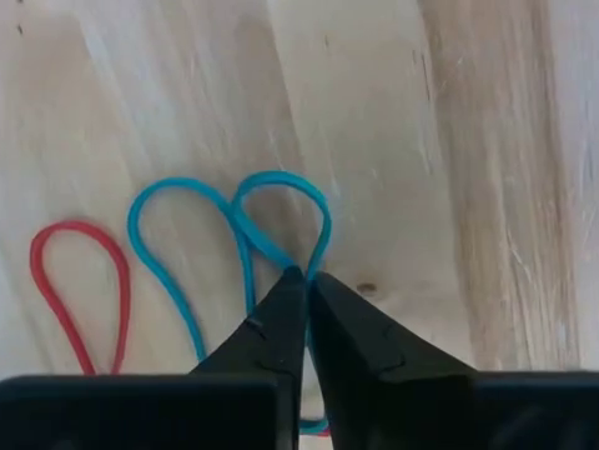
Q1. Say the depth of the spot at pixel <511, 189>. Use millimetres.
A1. approximately 86 millimetres

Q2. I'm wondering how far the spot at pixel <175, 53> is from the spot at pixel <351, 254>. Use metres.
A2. approximately 0.057 metres

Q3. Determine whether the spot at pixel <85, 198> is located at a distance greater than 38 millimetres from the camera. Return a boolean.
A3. true

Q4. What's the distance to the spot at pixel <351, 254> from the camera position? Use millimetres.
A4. approximately 94 millimetres

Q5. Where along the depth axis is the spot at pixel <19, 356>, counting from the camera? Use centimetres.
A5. approximately 11.1 centimetres

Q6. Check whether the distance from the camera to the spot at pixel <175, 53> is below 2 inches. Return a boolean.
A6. false

